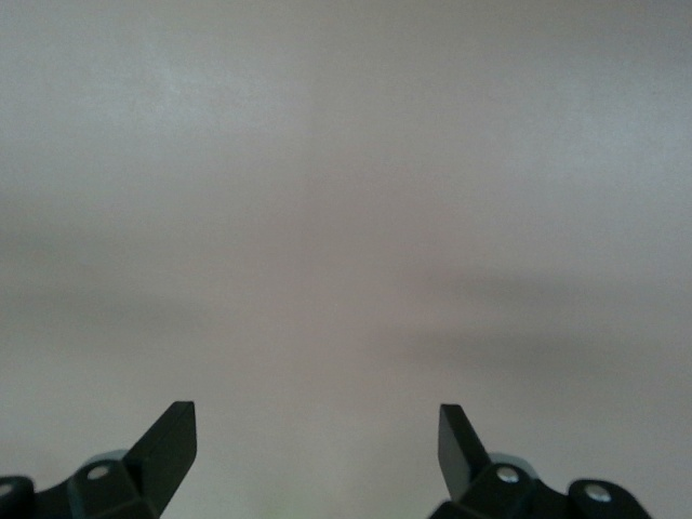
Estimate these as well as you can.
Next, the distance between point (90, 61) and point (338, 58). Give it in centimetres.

About 29 centimetres apart.

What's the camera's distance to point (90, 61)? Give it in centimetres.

The depth is 48 centimetres.

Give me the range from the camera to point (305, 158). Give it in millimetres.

Point (305, 158) sits about 494 millimetres away.

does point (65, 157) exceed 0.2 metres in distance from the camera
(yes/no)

yes

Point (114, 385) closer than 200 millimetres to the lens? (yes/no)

no

